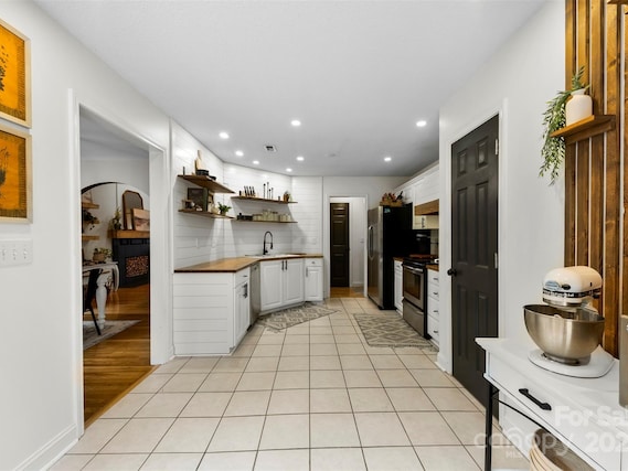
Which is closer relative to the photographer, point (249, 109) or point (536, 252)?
point (536, 252)

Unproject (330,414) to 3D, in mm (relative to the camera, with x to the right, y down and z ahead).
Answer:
(116, 1256, 2025)

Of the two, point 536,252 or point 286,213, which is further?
point 286,213

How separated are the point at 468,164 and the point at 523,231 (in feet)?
2.61

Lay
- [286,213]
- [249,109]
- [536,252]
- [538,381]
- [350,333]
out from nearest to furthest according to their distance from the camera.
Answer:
[538,381], [536,252], [249,109], [350,333], [286,213]

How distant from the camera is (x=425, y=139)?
368 cm

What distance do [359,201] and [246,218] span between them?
3.31 m

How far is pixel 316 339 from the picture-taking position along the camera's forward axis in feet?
11.5

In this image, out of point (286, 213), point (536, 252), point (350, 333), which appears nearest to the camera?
point (536, 252)

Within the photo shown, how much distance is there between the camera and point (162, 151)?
2.92 meters

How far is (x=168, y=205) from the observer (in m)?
2.95

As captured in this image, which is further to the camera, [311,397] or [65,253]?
[311,397]

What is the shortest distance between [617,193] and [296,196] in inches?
194

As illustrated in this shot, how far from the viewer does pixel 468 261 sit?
7.58 ft

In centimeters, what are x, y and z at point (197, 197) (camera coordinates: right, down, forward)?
(-141, -45, 347)

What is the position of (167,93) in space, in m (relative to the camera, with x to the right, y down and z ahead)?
(-1.28, -1.24, 2.52)

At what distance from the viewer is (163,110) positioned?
9.46ft

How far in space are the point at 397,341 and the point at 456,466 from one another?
1.84 meters

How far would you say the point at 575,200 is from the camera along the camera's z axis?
139 cm

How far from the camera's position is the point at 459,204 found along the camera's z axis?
2456mm

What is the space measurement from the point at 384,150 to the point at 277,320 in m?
2.95

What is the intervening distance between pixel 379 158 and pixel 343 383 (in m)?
3.32

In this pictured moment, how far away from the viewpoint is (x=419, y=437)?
179cm
